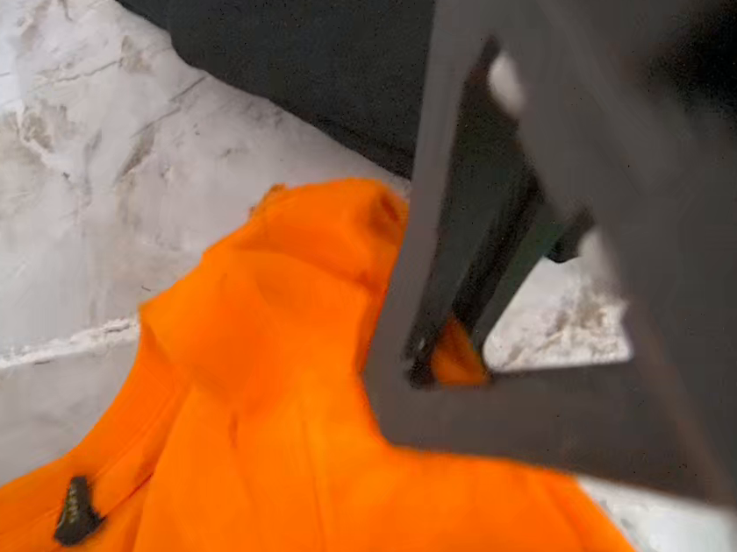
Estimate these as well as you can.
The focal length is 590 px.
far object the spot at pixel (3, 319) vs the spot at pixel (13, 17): spot at pixel (13, 17)
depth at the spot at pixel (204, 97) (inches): 9.1
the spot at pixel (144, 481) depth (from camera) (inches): 6.5
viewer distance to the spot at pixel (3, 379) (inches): 8.3
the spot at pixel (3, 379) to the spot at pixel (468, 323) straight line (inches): 7.2
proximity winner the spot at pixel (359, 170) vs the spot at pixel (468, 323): spot at pixel (468, 323)
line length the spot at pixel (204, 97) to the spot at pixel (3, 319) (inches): 4.2
